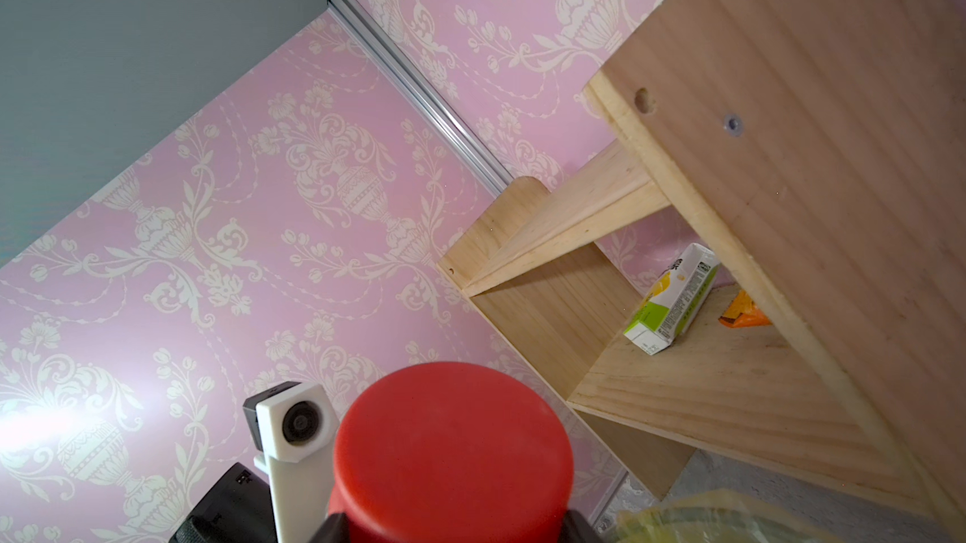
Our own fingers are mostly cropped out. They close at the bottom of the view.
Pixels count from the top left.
fingertips to the red lid at (454, 454): 2 cm
